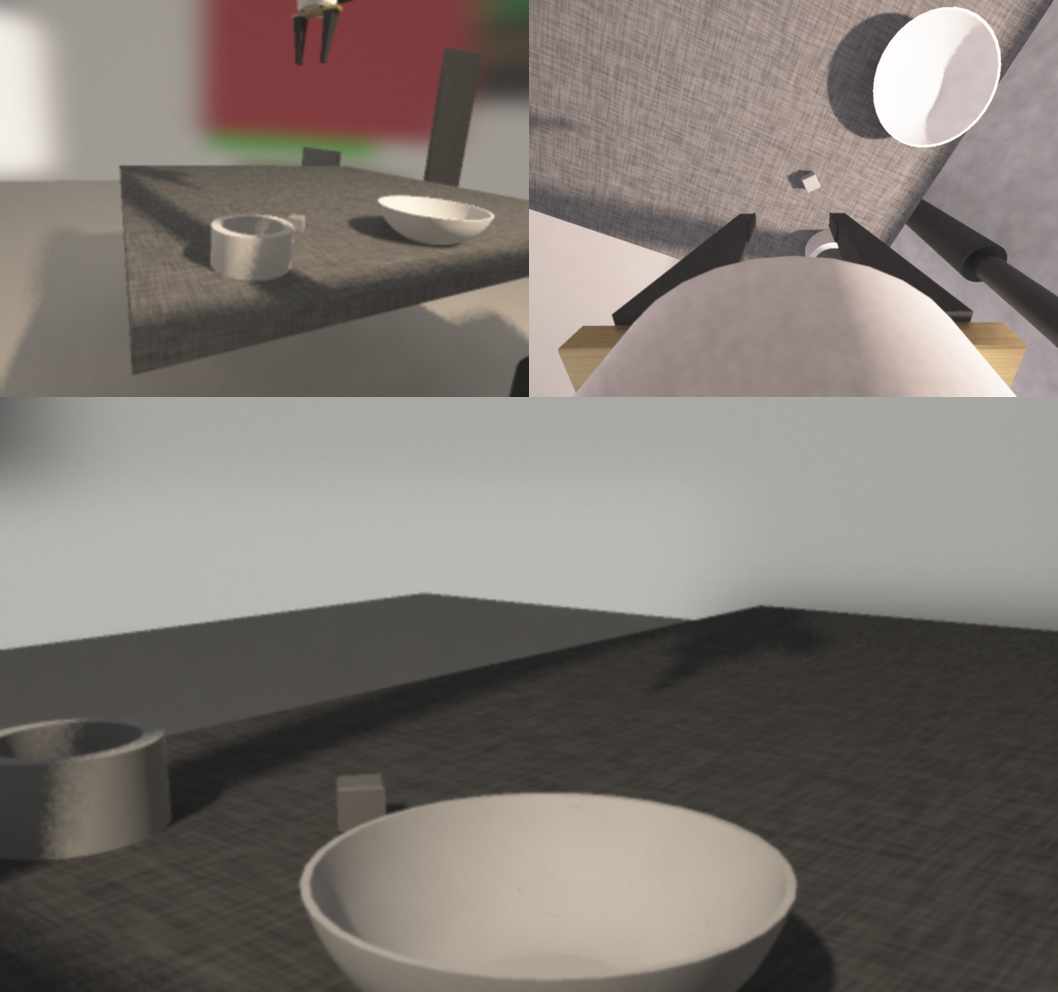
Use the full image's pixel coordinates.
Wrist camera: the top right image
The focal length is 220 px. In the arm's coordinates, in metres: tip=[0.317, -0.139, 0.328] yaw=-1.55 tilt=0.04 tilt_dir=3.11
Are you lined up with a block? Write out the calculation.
Block: pixel (810, 181)
Spot straight below the gripper: (792, 152)
Offset right in the picture ~ 0.030 m
Offset up in the picture ~ -0.047 m
Picture right, in the arm's axes = (cos(yaw), sin(yaw)) = (cos(-1.55), sin(-1.55)) = (0.021, -1.000)
Picture up, in the arm's axes = (-sin(yaw), cos(yaw)) = (1.000, 0.021)
Move = offset right * picture right + offset up * picture up = 0.030 * (0.021, -1.000) + (-0.047) * (1.000, 0.021) = (-0.046, -0.031) m
Goal = tip + move = (0.317, -0.139) + (-0.046, -0.031) = (0.271, -0.170) m
Distance to move = sqrt((-0.046)**2 + (-0.031)**2) = 0.055 m
Lined up (within 0.02 m)? 0.055 >= 0.02, so no
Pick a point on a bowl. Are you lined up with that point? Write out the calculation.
Bowl: pixel (937, 76)
Spot straight below the gripper: (792, 152)
Offset right in the picture ~ 0.220 m
Offset up in the picture ~ 0.112 m
Picture right, in the arm's axes = (cos(yaw), sin(yaw)) = (cos(-1.55), sin(-1.55)) = (0.021, -1.000)
Picture up, in the arm's axes = (-sin(yaw), cos(yaw)) = (1.000, 0.021)
Move = offset right * picture right + offset up * picture up = 0.220 * (0.021, -1.000) + 0.112 * (1.000, 0.021) = (0.117, -0.218) m
Goal = tip + move = (0.317, -0.139) + (0.117, -0.218) = (0.434, -0.357) m
Distance to move = sqrt(0.117**2 + (-0.218)**2) = 0.247 m
Lined up (within 0.02 m)? 0.247 >= 0.02, so no
